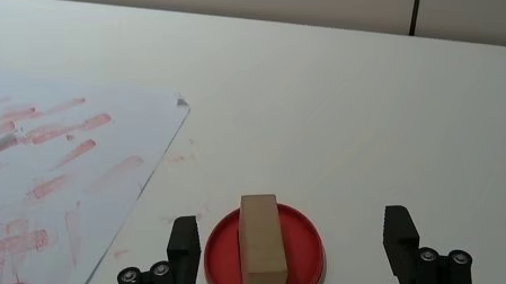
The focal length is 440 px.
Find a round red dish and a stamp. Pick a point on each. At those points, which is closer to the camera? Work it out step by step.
Round red dish: at (305, 266), depth ~ 24.3 cm
Stamp: at (262, 248), depth ~ 21.4 cm
Comparison: 21.4 < 24.3
Closer: stamp
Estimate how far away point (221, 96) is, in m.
0.357
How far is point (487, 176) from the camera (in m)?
0.295
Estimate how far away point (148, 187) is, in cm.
29.4
